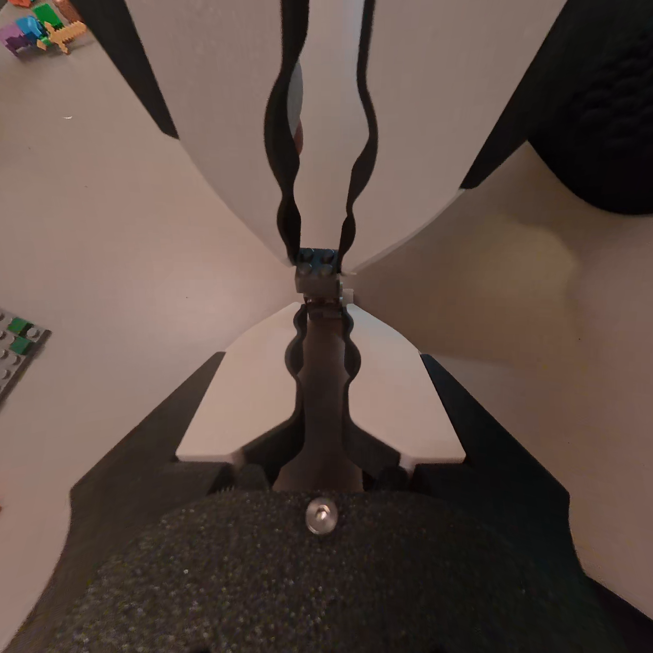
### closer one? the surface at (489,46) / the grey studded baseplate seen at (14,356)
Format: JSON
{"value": "surface at (489,46)"}

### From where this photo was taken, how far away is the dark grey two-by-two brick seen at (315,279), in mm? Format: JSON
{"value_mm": 106}

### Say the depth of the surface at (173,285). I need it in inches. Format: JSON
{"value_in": 6.3}

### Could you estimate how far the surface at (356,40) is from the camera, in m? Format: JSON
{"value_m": 0.207}

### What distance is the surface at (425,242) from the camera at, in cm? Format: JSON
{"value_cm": 16.5}

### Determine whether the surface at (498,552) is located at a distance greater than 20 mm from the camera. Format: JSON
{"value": true}

